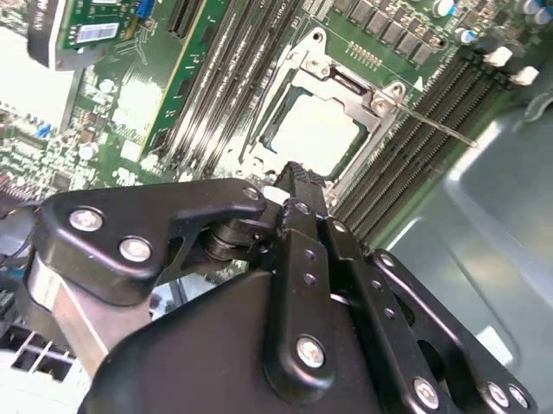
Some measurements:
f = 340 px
How far off is the surface at x=292, y=91 from whoever took this picture? Answer: approximately 0.196 meters
From this vantage point, how far off is the surface at x=527, y=190? Answer: approximately 0.172 meters
checking depth order, the surface at x=422, y=360 or the surface at x=446, y=122 nearer the camera? Answer: the surface at x=422, y=360
